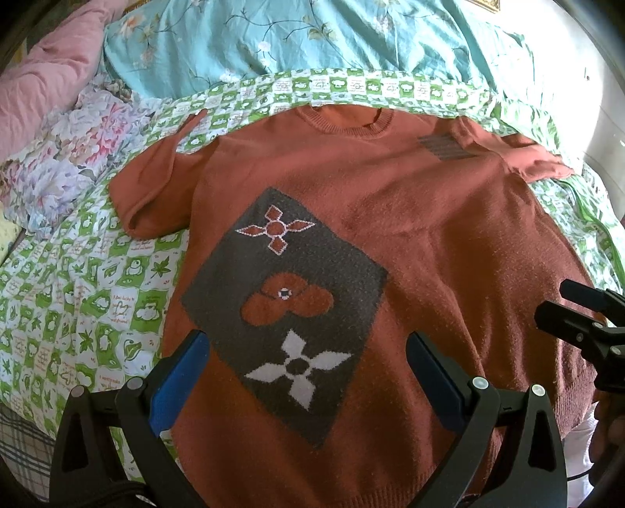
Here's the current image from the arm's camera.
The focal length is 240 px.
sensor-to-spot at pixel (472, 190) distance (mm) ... 255
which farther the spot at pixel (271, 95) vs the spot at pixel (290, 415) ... spot at pixel (271, 95)
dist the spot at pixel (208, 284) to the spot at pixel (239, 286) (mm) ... 28
